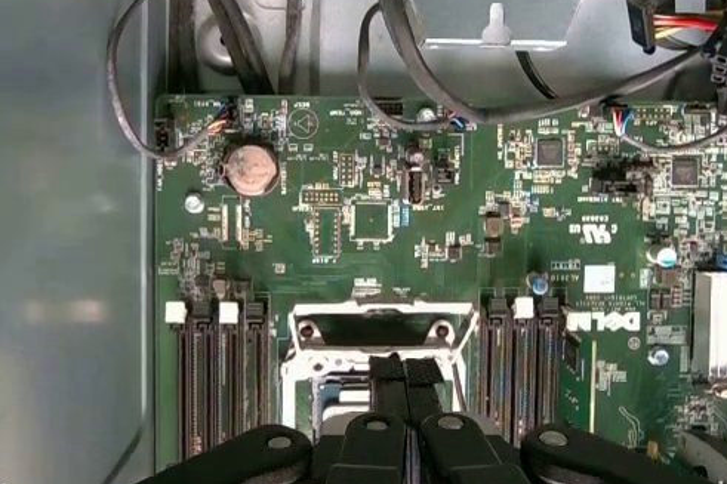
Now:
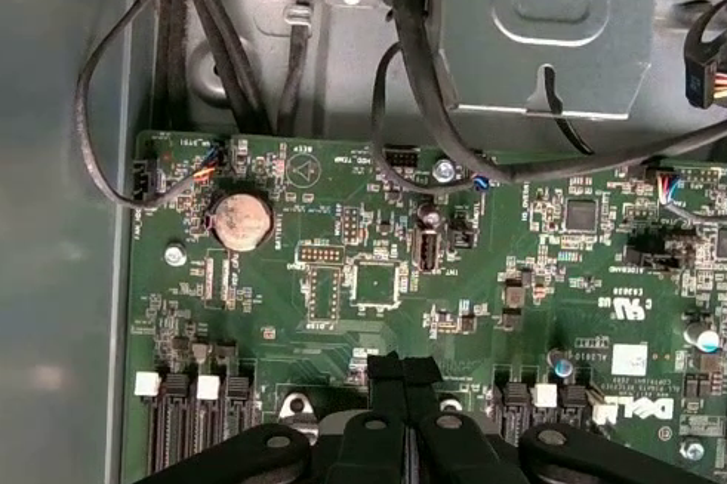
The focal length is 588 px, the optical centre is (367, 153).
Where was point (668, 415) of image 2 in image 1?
[636, 326]
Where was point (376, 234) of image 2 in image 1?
[370, 177]
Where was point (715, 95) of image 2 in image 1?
[656, 35]
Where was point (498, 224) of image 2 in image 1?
[476, 163]
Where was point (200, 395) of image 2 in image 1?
[222, 320]
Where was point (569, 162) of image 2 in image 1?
[536, 105]
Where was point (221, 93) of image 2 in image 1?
[227, 62]
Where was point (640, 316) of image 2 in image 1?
[607, 239]
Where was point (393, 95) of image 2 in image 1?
[379, 55]
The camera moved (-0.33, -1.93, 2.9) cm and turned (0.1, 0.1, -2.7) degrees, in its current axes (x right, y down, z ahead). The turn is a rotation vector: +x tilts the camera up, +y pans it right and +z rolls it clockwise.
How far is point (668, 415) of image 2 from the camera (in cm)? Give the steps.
In image 1: (636, 326)
Lens distortion: small
With the camera's turn undone = (636, 326) rotated by (-0.1, -0.1, 2.7) degrees = (626, 339)
Disparity in y = 339 - 415 = -76 px
Pixels from centre = 339 - 153 = 186 px
Depth = (focal length * move down - pixels from centre * move ahead) / disparity = (588 * (-1.93) - 186 * 2.9) / (-76) = (-1134.84 - 539.4) / (-76) = -1674.24 / (-76) = 22.0 cm
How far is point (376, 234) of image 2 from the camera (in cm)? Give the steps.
In image 1: (370, 177)
Lens distortion: small
With the camera's turn undone = (370, 177) rotated by (-0.1, -0.1, 2.7) degrees = (368, 178)
Disparity in y = 178 - 234 = -56 px
Pixels from centre = 178 - 153 = 25 px
Depth = (focal length * move down - pixels from centre * move ahead) / disparity = (588 * (-1.93) - 25 * 2.9) / (-56) = (-1134.84 - 72.5) / (-56) = -1207.34 / (-56) = 21.6 cm
